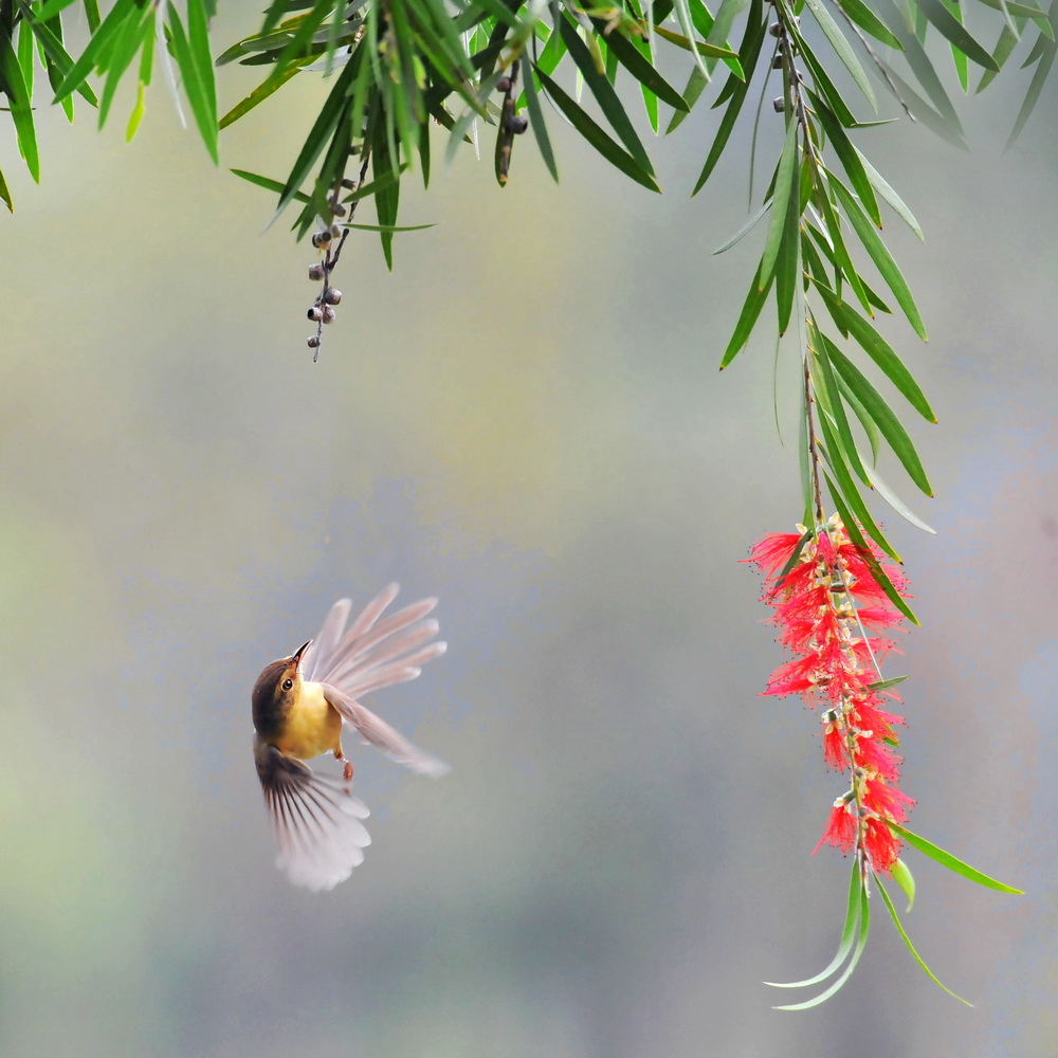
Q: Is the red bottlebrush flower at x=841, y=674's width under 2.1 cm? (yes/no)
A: No
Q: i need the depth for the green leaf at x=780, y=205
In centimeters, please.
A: 50.0
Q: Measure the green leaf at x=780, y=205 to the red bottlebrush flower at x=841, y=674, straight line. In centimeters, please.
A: 14.8
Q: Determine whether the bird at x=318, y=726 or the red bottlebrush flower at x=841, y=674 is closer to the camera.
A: red bottlebrush flower
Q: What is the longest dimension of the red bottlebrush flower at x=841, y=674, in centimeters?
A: 10.9
